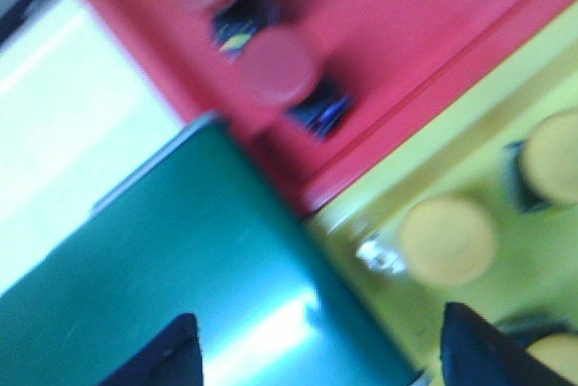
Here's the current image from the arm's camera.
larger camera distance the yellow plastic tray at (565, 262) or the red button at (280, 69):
The yellow plastic tray
